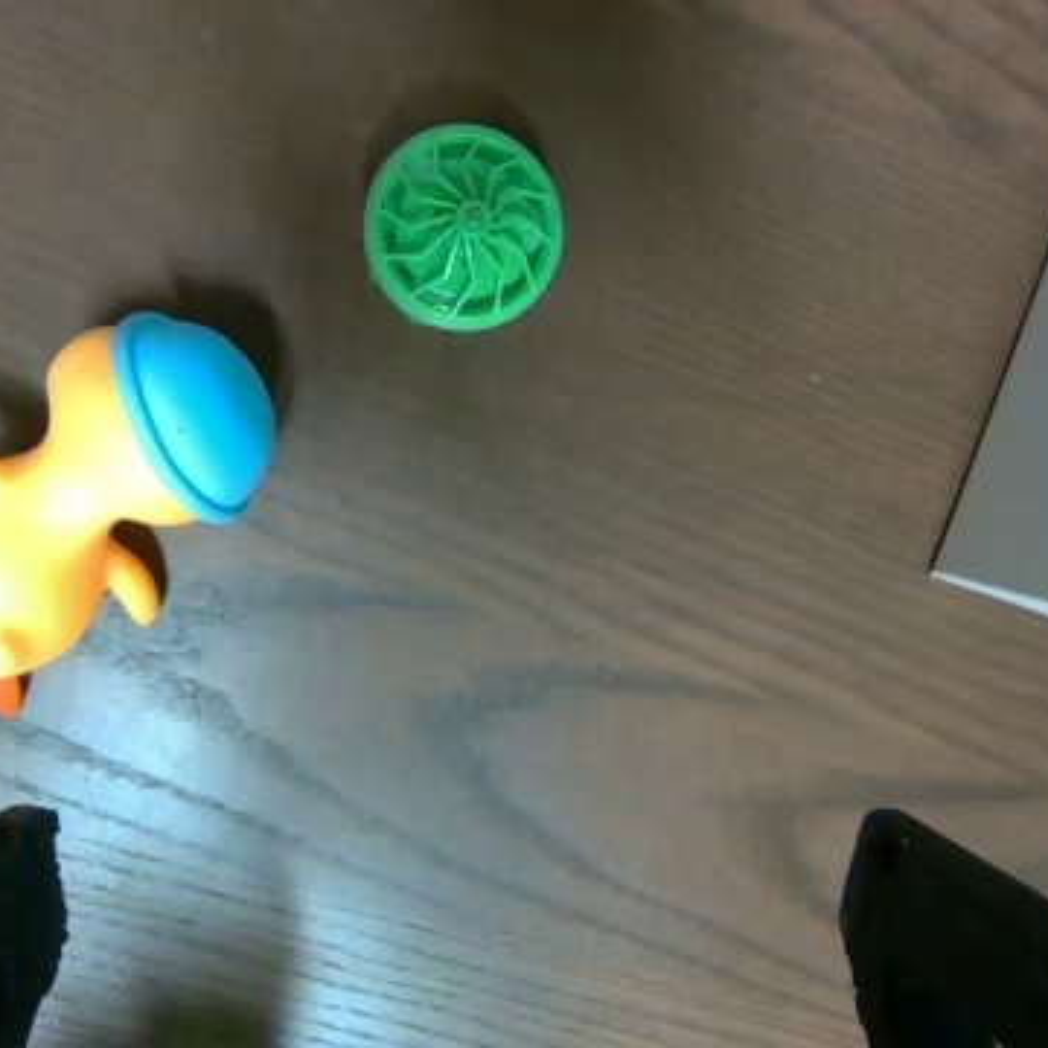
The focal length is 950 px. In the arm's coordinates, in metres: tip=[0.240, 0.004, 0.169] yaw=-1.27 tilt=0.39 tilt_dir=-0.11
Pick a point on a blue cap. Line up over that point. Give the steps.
Blue cap: at (190, 388)
Where the gripper would land: (334, 580)
Error right in the image ≈ -0.034 m
Error up in the image ≈ 0.052 m
Image right, in the arm's axes = (cos(yaw), sin(yaw)) = (cos(-1.27), sin(-1.27)) = (0.296, -0.955)
Image up, in the arm's axes = (-sin(yaw), cos(yaw)) = (0.955, 0.296)
Move = error right · image right + error up · image up = -0.034 · (0.296, -0.955) + 0.052 · (0.955, 0.296) = (0.040, 0.048) m
Target = tip + move = (0.240, 0.004) + (0.040, 0.048) = (0.280, 0.052) m
Length of the move = √(0.040² + 0.048²) = 0.062 m
Lined up before the move (within 0.02 m)? 0.062 ≥ 0.02, so no
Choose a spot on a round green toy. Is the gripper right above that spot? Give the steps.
Round green toy: at (464, 222)
Where the gripper would land: (334, 580)
Error right in the image ≈ 0.032 m
Error up in the image ≈ 0.095 m
Image right, in the arm's axes = (cos(yaw), sin(yaw)) = (cos(-1.27), sin(-1.27)) = (0.296, -0.955)
Image up, in the arm's axes = (-sin(yaw), cos(yaw)) = (0.955, 0.296)
Move = error right · image right + error up · image up = 0.032 · (0.296, -0.955) + 0.095 · (0.955, 0.296) = (0.100, -0.002) m
Target = tip + move = (0.240, 0.004) + (0.100, -0.002) = (0.340, 0.002) m
Length of the move = √(0.100² + (-0.002)²) = 0.100 m
Lined up (within 0.02 m)? 0.100 ≥ 0.02, so no
